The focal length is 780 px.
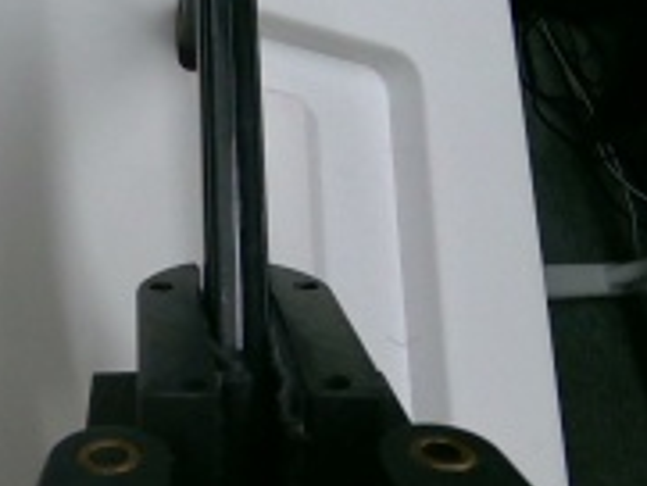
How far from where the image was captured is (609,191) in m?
1.843

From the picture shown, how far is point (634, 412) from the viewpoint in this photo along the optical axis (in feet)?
5.568

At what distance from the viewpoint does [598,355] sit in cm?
166.9

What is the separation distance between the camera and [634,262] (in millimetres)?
1677

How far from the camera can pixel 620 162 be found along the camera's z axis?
1.861m

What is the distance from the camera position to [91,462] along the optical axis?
69mm

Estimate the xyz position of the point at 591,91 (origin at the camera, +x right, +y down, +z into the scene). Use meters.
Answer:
(0.574, -0.334, 1.895)

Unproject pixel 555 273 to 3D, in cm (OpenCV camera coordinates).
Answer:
(43.2, 6.1, 161.7)

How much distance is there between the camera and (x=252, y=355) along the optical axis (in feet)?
0.301

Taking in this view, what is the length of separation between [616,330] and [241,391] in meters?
1.751

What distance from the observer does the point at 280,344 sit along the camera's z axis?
0.301ft

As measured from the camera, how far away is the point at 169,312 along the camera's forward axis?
9.5cm

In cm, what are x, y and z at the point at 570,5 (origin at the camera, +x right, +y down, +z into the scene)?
(51.2, -51.0, 184.0)
